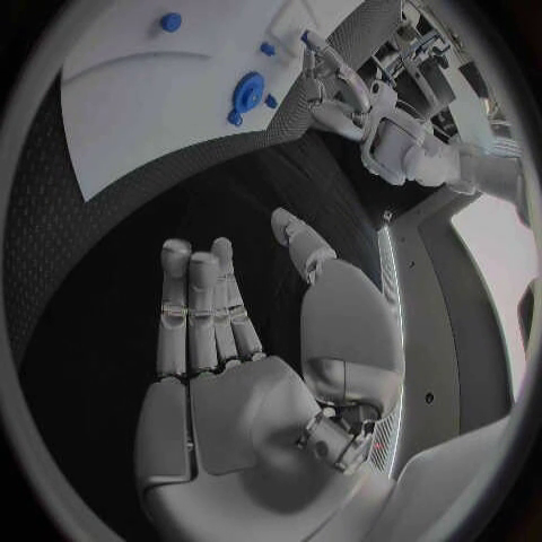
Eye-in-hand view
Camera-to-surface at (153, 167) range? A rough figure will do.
0.16 m
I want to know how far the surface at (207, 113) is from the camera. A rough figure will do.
0.16 m
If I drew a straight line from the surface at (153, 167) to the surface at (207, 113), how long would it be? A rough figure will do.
0.10 m
